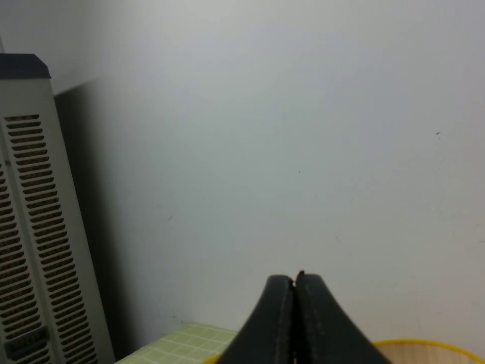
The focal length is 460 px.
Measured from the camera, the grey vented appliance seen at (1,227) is 3.8 feet away.
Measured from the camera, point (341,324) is 0.3 feet away.
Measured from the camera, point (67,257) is 4.2 feet away.
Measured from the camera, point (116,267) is 4.6 feet away.
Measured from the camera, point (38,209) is 4.0 feet away.
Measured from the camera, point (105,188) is 4.4 feet away.
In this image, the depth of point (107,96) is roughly 4.0 feet.
